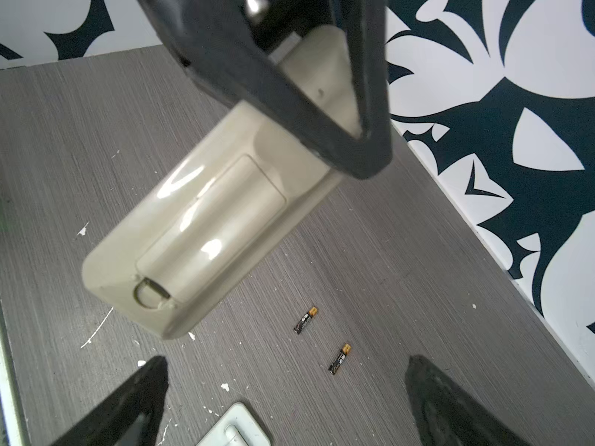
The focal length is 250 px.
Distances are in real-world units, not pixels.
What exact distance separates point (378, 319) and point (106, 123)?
543mm

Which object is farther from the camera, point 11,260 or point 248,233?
point 11,260

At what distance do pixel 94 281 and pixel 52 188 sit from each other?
0.395 meters

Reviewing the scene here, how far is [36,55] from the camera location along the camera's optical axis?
1.546ft

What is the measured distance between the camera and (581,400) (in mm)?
423

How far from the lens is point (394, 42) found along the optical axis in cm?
54.4

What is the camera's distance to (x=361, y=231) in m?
0.448

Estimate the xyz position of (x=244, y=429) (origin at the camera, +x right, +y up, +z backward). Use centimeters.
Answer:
(-6.3, -22.8, -28.9)

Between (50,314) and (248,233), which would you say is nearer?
(248,233)

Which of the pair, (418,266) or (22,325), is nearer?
(22,325)

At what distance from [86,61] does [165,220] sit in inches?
22.67

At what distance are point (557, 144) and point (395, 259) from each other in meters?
0.287

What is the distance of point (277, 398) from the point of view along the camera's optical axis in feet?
1.053

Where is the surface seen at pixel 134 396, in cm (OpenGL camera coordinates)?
(-4.8, -4.7, -7.1)

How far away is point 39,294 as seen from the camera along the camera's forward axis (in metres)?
0.304

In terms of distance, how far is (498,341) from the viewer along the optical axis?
1.405ft

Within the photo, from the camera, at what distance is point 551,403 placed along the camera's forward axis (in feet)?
1.343

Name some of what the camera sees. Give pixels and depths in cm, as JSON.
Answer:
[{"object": "remote control", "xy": [200, 239], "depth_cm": 9.2}, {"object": "batteries", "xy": [306, 320], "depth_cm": 35.8}]
